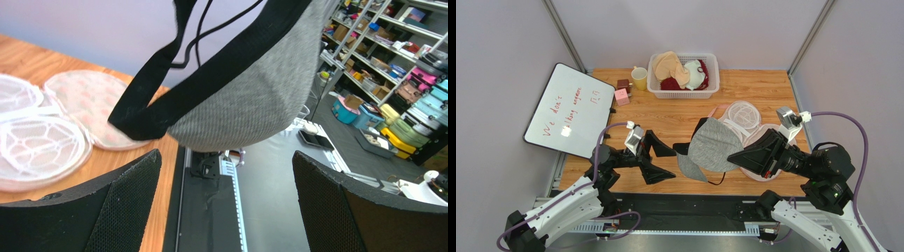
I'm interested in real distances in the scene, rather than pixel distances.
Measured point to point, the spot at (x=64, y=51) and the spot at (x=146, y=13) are 0.29 metres apart.
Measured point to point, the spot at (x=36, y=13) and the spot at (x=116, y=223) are 0.82 metres apart.
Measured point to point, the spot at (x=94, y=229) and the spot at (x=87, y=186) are 0.02 metres apart.
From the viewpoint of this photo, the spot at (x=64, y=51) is 0.70 metres away.
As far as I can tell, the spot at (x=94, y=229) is 0.08 metres from the camera.
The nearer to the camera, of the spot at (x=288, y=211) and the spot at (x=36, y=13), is the spot at (x=288, y=211).
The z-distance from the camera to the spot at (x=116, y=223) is 0.09 metres.
